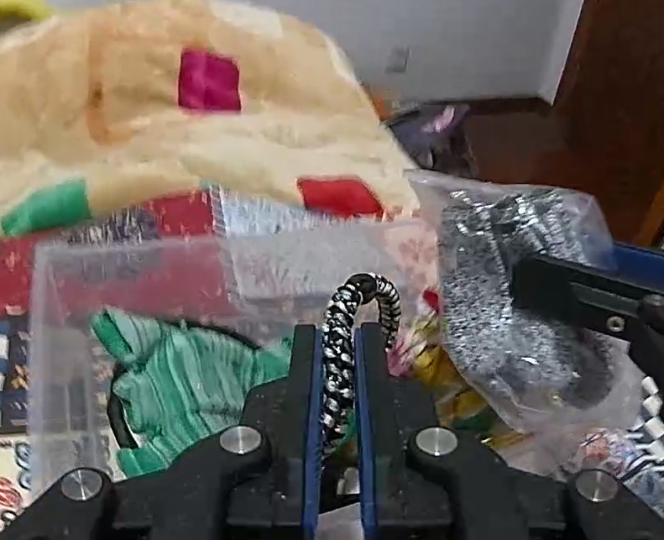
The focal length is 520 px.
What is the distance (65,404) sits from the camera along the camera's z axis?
20.6 cm

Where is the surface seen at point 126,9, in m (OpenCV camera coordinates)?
(-0.284, -0.345, 0.596)

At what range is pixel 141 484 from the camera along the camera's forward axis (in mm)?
80

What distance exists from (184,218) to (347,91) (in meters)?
0.408

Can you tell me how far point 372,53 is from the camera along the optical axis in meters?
1.664

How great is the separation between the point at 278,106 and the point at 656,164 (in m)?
1.686

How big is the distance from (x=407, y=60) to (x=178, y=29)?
4.346ft

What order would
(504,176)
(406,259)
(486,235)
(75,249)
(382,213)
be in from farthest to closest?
(504,176)
(382,213)
(406,259)
(75,249)
(486,235)

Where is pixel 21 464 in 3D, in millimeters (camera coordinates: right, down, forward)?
(-153, 101, 211)

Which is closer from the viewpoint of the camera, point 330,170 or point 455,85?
point 330,170

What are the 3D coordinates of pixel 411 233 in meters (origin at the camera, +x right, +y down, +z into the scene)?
(0.050, -0.022, 0.319)

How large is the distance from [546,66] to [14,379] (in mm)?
2397

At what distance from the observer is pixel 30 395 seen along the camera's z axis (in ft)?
0.533

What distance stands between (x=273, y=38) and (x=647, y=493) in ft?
2.288

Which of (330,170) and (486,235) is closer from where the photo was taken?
(486,235)

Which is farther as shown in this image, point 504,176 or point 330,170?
point 504,176

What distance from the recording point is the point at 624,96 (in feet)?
5.749

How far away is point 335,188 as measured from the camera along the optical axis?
0.562 meters

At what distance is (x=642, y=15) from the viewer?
1559 millimetres

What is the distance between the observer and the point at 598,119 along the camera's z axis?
191.6 cm

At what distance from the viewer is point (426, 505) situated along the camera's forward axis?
0.249 ft

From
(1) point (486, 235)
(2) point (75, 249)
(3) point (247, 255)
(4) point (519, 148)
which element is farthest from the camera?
(4) point (519, 148)

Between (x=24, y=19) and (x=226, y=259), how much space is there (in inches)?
49.33
